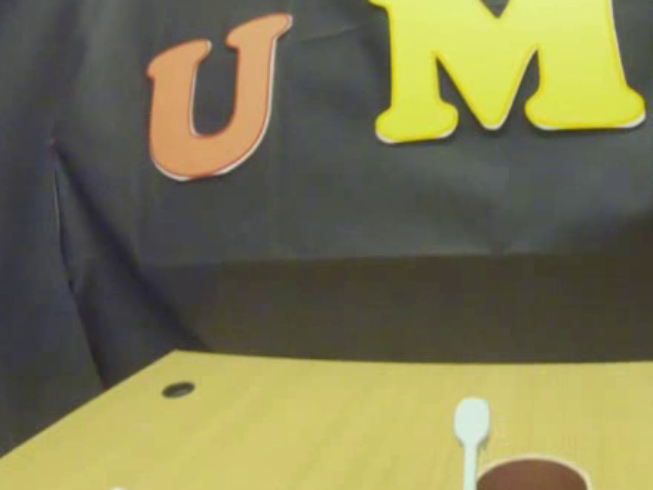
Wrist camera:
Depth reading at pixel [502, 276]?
57.7 centimeters.

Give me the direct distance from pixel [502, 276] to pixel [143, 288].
65.0 centimeters.

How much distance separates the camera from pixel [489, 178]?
57.7 centimeters.

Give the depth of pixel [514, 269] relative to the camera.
56.9 centimeters.

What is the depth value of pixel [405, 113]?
62.1 centimeters.

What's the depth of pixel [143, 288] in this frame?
86.3 centimeters.

